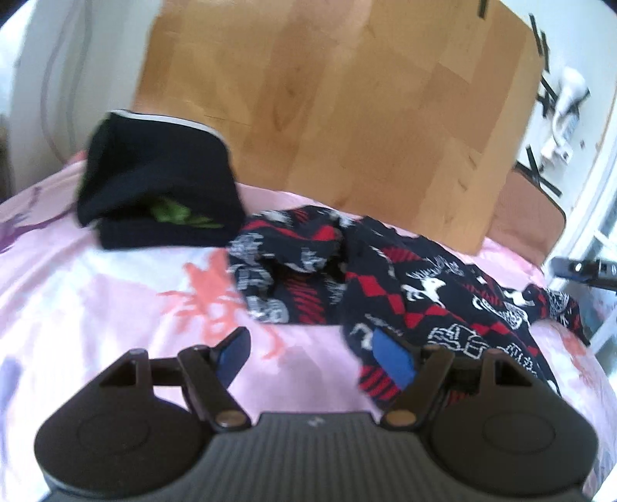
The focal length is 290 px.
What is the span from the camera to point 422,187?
51.4cm

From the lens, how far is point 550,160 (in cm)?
47.0

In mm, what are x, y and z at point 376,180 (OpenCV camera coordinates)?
(113, -153, 500)

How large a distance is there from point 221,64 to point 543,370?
0.65 m

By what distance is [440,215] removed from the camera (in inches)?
21.48

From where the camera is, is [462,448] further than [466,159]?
No

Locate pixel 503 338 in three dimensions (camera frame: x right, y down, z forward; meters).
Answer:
(0.208, 0.082, 0.257)

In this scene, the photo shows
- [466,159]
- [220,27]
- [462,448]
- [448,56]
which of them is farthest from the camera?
[466,159]

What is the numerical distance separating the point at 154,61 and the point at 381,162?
1.491 ft

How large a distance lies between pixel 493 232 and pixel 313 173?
1.422 feet

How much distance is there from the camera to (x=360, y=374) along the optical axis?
0.658 ft

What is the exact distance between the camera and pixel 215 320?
196 millimetres

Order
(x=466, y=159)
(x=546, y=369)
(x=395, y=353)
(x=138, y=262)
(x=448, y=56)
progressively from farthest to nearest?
(x=466, y=159) → (x=448, y=56) → (x=546, y=369) → (x=138, y=262) → (x=395, y=353)

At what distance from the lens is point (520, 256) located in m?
0.61

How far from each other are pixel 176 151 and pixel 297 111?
0.796 feet

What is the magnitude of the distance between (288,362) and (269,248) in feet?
0.30

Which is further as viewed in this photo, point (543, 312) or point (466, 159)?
point (466, 159)

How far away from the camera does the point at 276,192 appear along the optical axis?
47.1 centimetres

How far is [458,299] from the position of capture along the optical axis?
0.989 feet

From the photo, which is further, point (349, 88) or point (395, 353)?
point (349, 88)

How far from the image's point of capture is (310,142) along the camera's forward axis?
0.45m

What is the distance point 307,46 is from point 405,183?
0.31 metres

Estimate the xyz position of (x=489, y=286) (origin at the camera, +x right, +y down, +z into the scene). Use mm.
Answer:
(293, 39, 416)
